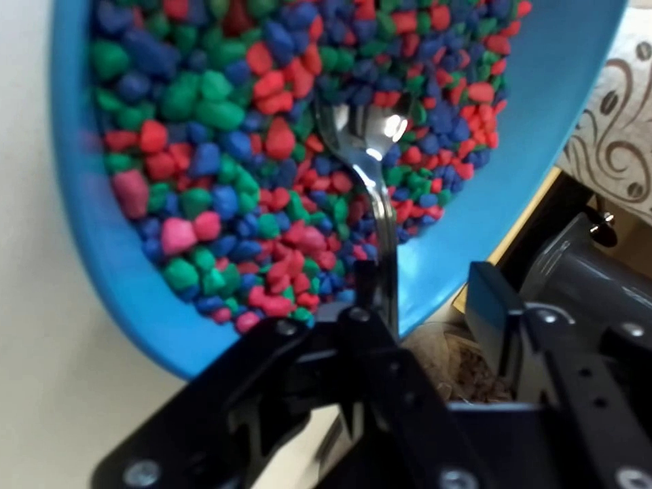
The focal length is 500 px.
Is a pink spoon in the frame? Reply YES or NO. NO
